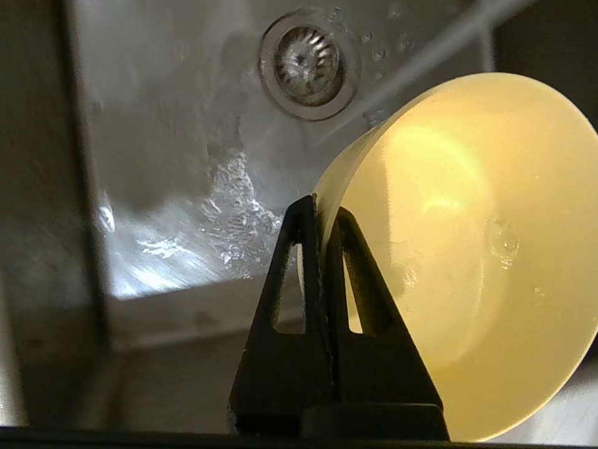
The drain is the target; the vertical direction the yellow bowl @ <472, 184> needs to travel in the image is up.
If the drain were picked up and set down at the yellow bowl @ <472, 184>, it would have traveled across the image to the right.
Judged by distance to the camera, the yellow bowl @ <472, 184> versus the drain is closer.
